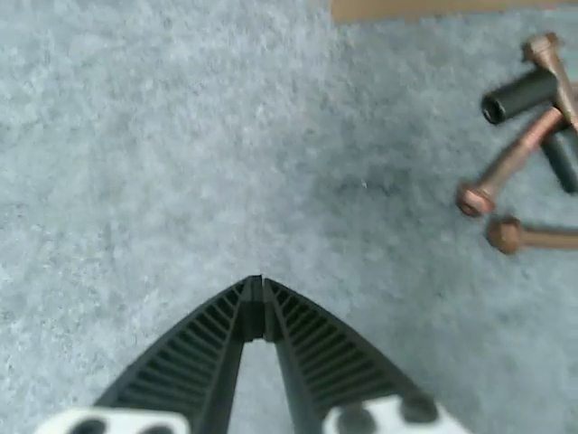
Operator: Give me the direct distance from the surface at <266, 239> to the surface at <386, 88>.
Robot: 110 millimeters
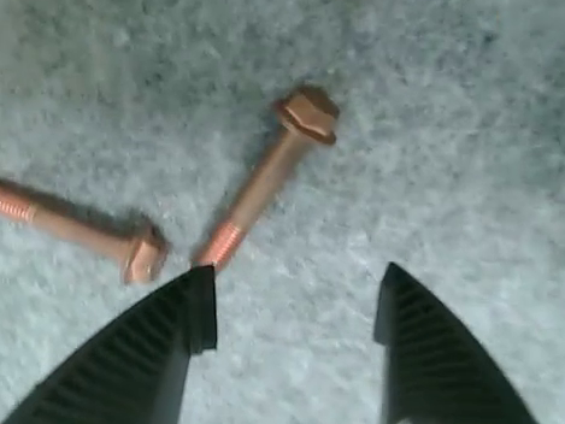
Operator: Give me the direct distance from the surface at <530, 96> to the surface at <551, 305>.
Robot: 67 millimeters
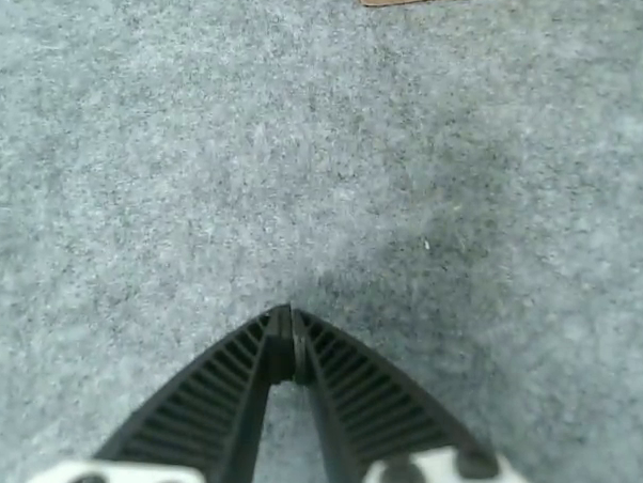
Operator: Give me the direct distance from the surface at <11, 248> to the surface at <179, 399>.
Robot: 116 millimeters
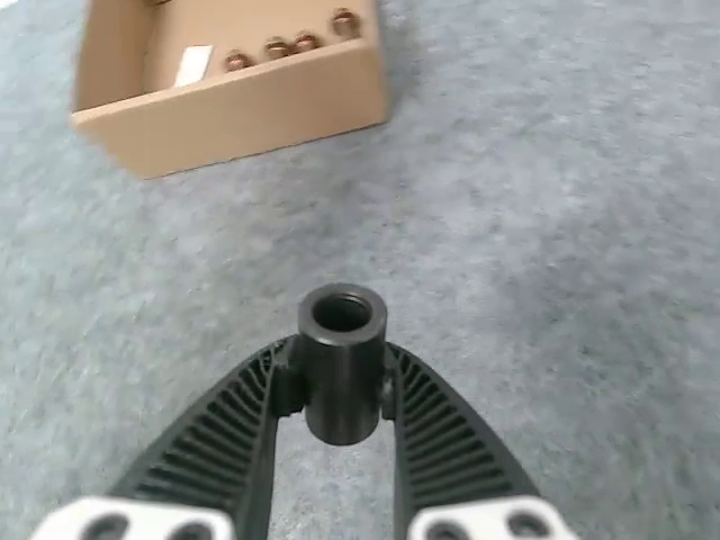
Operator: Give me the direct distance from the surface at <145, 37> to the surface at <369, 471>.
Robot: 375 millimeters
